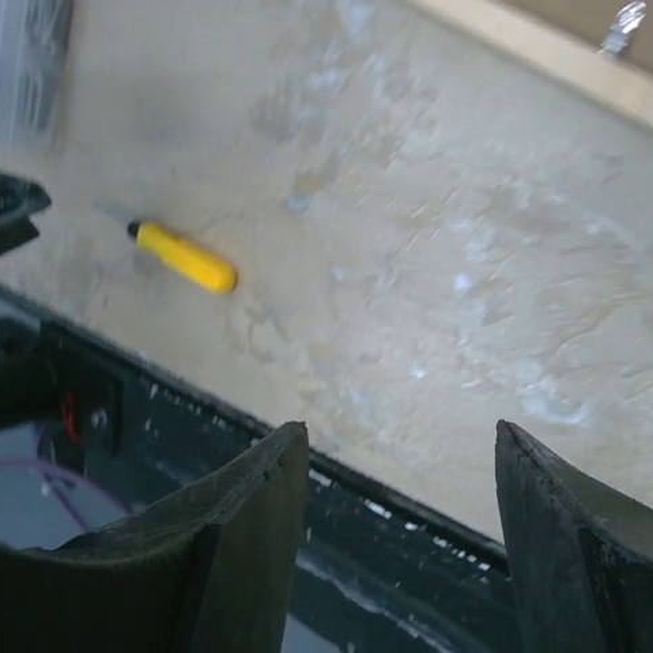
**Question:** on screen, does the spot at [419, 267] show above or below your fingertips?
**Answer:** In the image, the spot at [419, 267] is above the fingertips.

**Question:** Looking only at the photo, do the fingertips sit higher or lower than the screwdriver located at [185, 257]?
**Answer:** In the photo, the fingertips appear lower than the screwdriver located at [185, 257].

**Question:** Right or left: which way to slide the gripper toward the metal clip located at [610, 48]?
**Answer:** Hmm, right.

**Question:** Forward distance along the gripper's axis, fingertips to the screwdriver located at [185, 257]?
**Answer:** Approx. 8.2 in.

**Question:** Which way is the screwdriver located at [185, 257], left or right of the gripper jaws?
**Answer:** That's left.

